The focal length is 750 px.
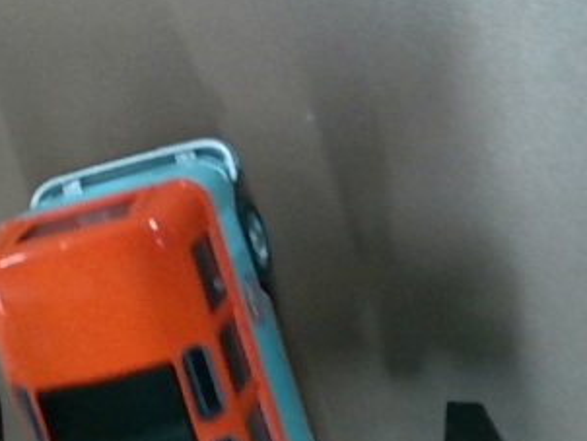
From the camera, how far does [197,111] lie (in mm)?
179

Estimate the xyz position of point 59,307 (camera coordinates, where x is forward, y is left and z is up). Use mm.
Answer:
(136, 42, -15)

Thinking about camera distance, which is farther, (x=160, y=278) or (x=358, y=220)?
(x=358, y=220)

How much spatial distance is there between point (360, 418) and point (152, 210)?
0.289 feet

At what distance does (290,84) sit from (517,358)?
86 millimetres

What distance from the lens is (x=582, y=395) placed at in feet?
0.616

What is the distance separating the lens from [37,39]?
178 millimetres

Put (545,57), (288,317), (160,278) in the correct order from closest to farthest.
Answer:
1. (160,278)
2. (545,57)
3. (288,317)

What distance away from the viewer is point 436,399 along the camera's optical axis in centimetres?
19.2

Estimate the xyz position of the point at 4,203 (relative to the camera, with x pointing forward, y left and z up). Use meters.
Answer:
(0.190, 0.073, 0.005)

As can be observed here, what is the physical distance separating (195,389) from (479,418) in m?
0.052

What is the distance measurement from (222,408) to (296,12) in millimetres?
89

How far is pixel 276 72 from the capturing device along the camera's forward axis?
0.574ft

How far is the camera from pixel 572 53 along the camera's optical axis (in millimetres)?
167

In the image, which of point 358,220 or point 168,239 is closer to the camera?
point 168,239

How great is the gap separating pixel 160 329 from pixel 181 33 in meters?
0.074

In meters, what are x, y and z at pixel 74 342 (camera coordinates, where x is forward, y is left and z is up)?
(0.137, 0.039, -0.022)

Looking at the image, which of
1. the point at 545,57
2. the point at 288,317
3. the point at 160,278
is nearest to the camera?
the point at 160,278

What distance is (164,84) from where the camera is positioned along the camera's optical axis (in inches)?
7.02

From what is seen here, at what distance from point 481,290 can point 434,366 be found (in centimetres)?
2.2

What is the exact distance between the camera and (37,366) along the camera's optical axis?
0.139m

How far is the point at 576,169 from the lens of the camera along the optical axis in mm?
174
